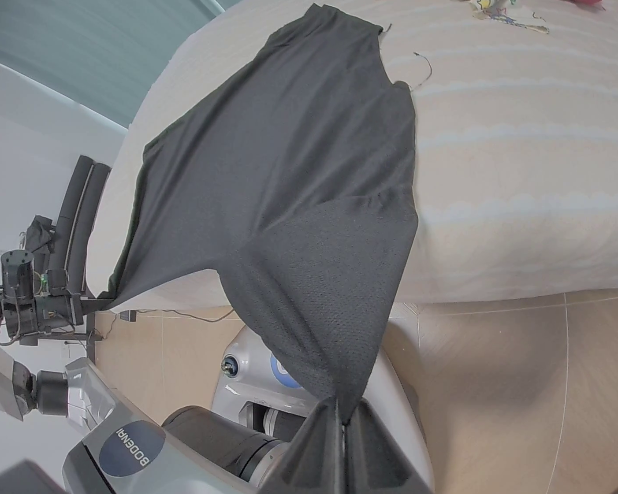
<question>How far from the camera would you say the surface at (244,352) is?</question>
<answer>0.437 meters</answer>
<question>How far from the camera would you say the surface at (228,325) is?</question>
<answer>0.828 meters</answer>
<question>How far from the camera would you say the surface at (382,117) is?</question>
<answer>0.221 meters</answer>
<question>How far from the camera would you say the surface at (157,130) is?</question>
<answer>0.598 meters</answer>
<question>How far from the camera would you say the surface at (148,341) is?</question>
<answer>1.115 meters</answer>
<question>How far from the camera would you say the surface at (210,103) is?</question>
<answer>0.432 meters</answer>
